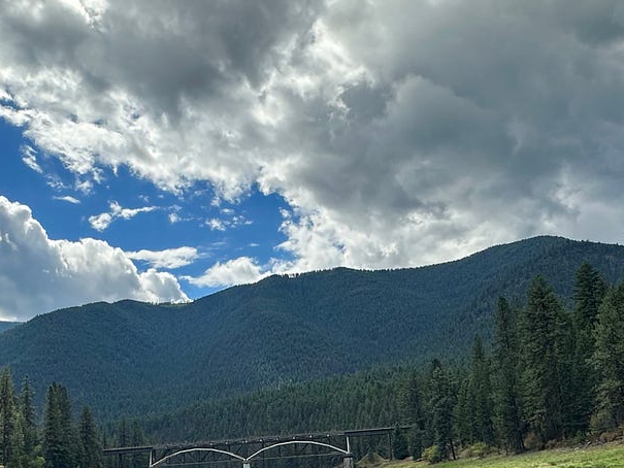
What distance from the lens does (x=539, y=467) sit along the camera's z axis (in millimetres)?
55204

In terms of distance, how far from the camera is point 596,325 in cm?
8041

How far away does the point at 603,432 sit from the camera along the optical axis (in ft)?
239

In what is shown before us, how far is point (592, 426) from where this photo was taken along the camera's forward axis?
244 feet

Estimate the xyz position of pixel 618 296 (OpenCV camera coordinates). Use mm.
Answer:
(27953, 5825, 75034)

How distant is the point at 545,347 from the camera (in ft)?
275

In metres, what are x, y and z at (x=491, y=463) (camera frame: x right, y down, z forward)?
(17.85, 23.74, 81.06)

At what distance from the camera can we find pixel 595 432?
7373 centimetres

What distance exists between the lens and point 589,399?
7868 cm

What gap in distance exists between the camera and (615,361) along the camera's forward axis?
2720 inches

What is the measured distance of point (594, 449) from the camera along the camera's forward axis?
6345cm

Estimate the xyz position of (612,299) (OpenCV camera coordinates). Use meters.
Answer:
(27.35, 6.11, 74.89)
